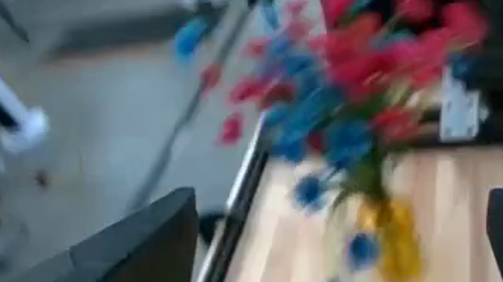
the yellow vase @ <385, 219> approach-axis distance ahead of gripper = 0.38 metres
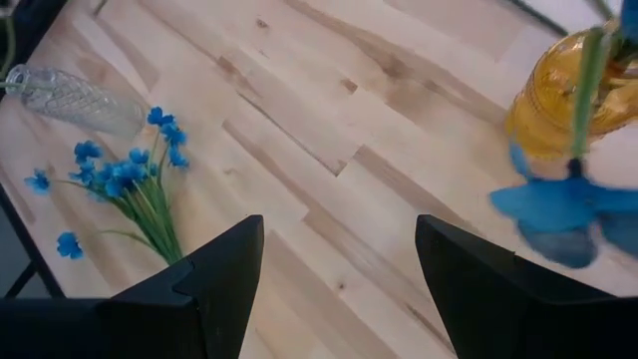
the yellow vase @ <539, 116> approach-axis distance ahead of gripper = 0.12 metres
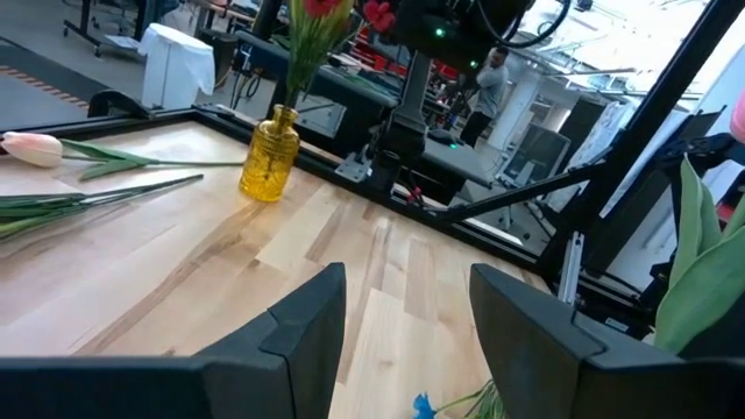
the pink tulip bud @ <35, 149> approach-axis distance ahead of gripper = 0.27 metres
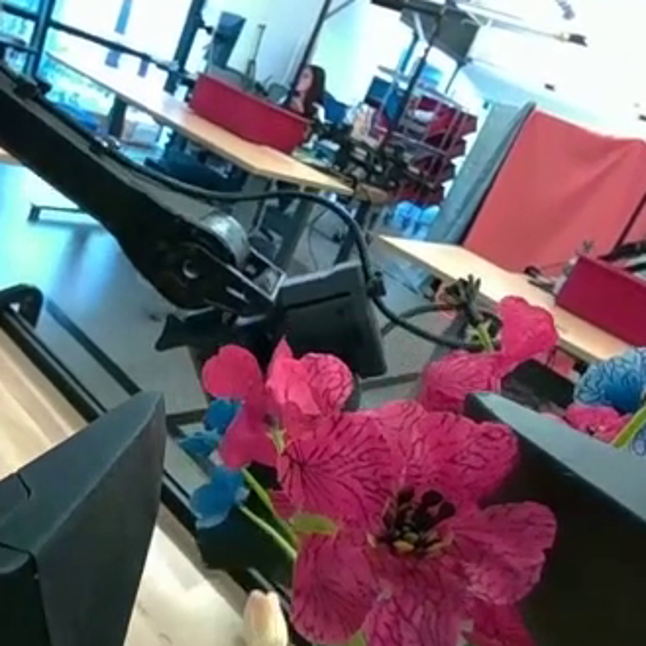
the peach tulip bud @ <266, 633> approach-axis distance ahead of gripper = 0.27 metres
